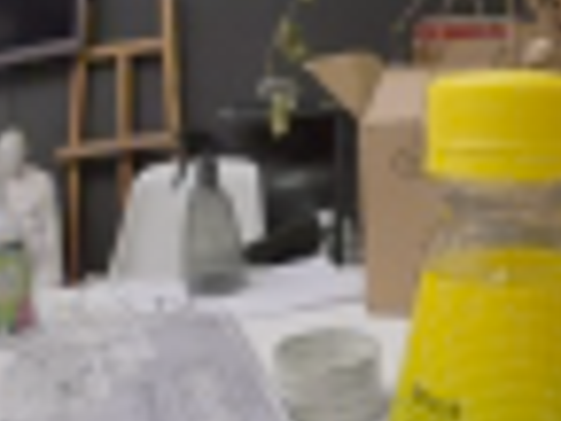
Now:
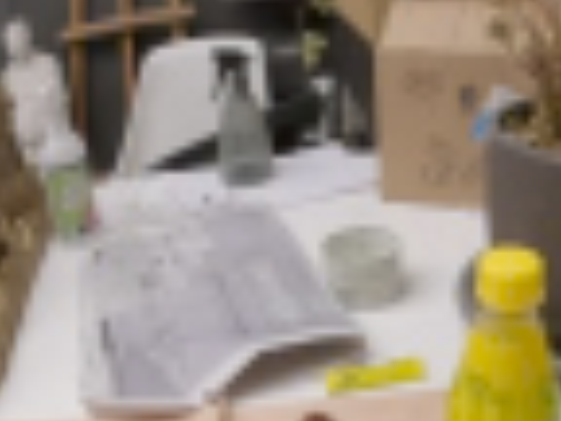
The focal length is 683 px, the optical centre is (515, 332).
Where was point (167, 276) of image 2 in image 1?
[92, 385]
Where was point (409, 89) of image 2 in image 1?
[399, 170]
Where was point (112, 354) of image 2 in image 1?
out of view
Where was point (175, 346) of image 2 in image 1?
out of view
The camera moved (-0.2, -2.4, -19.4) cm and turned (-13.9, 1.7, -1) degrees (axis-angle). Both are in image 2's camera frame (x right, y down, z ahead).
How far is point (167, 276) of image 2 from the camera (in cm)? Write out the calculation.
In image 1: (92, 385)
Lens distortion: too large to triangulate
Depth ≈ 71.3 cm
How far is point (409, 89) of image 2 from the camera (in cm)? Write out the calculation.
In image 1: (399, 170)
Lens distortion: too large to triangulate
Depth ≈ 82.4 cm
